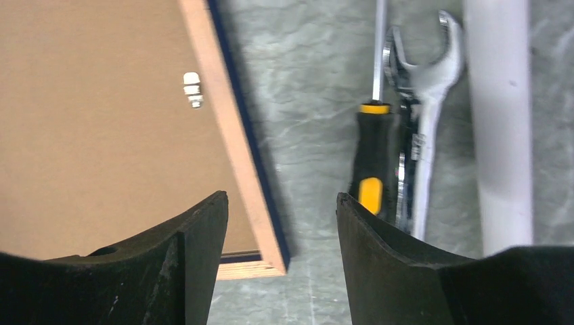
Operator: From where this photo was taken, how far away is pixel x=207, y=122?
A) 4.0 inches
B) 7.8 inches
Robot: B
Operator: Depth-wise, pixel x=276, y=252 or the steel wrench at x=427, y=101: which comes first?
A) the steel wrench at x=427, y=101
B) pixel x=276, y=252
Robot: A
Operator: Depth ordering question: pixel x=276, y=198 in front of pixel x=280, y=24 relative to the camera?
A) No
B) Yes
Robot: A
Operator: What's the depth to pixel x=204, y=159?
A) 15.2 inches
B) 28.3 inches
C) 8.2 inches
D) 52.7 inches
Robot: C
